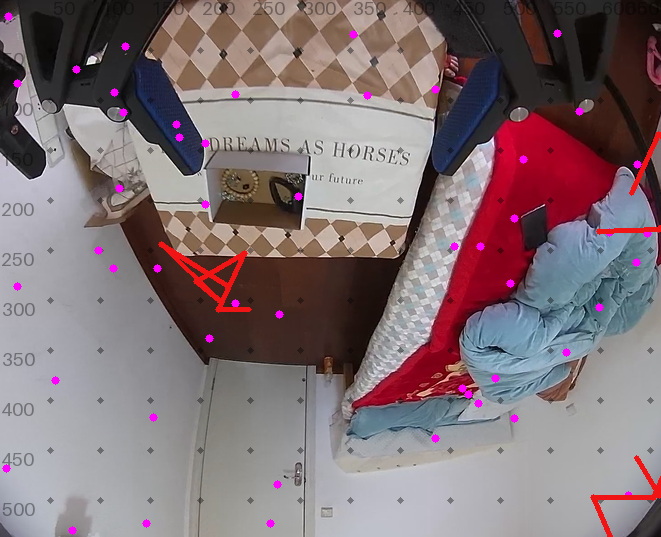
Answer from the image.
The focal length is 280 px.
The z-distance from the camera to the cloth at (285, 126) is 0.4 m.
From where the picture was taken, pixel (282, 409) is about 2.0 m away.
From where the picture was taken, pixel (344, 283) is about 1.5 m away.
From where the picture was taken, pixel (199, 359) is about 2.1 m away.
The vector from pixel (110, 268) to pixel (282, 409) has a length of 1.7 m.
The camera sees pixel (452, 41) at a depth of 0.3 m.
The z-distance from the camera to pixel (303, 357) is 2.2 m.
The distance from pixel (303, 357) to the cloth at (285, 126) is 2.0 m.
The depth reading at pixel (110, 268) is 1.0 m.
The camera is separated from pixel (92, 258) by 0.8 m.
